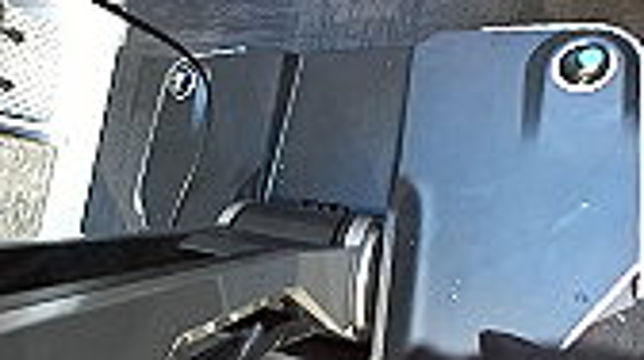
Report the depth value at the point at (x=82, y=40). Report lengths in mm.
I'd say 899mm.
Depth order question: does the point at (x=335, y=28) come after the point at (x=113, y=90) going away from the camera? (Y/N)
N
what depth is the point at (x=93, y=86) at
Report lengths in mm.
I'd say 953mm.
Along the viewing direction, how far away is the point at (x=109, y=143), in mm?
1035mm, roughly.
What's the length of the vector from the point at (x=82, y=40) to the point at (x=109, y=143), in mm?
roughly 297mm
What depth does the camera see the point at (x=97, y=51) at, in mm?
938mm, roughly.
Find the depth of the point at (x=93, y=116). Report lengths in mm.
About 975mm.
